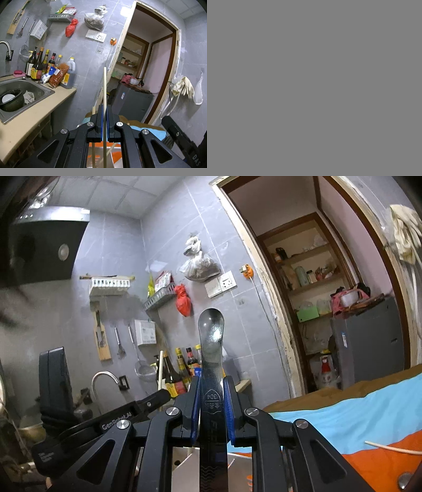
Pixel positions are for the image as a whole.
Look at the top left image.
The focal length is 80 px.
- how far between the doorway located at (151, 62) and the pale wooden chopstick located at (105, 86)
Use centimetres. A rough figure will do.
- approximately 190 cm
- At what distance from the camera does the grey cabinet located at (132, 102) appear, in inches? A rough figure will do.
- approximately 46 in
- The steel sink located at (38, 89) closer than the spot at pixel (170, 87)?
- yes
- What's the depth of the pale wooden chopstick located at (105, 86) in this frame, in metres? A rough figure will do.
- approximately 0.14 m
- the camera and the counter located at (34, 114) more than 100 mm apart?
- yes
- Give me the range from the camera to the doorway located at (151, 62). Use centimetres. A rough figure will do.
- approximately 163 cm
